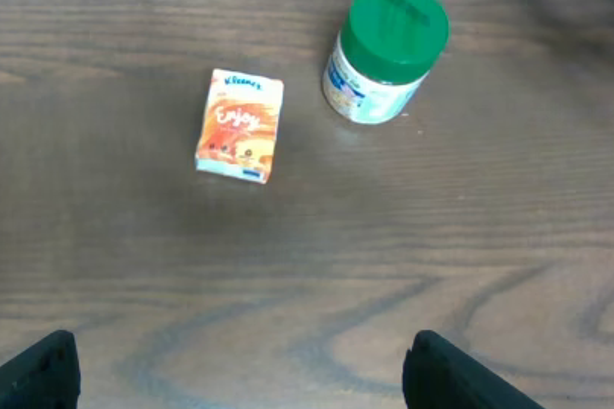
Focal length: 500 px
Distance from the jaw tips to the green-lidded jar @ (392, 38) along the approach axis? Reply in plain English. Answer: Looking down the gripper's axis, the fingertips are behind the green-lidded jar @ (392, 38) by 24.8 centimetres.
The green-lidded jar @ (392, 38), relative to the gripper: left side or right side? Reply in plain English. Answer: To line up with the green-lidded jar @ (392, 38), the gripper must shift right.
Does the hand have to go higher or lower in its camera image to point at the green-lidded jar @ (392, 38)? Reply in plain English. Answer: To aim directly at the green-lidded jar @ (392, 38), the end effector must shift, in its own camera frame, up.
